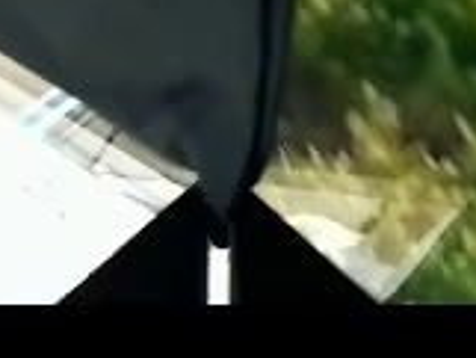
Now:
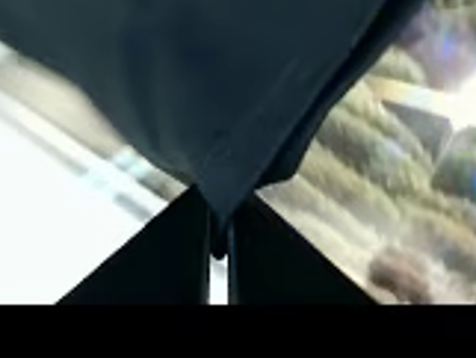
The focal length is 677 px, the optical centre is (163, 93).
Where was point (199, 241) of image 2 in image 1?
on the gripper
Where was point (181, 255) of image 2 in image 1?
on the gripper
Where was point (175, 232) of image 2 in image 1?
on the gripper
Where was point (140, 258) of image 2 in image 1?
on the gripper
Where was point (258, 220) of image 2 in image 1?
on the gripper
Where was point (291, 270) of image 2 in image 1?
on the gripper
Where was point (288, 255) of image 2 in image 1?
on the gripper
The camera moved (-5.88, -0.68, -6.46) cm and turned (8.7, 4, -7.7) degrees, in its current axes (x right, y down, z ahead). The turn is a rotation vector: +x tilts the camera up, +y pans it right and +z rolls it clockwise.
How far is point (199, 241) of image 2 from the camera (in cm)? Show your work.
In image 1: it moves with the camera, so can't triangulate
Depth by eye ≈ 12.9 cm
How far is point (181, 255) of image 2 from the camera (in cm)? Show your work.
In image 1: it moves with the camera, so can't triangulate
Depth by eye ≈ 12.1 cm
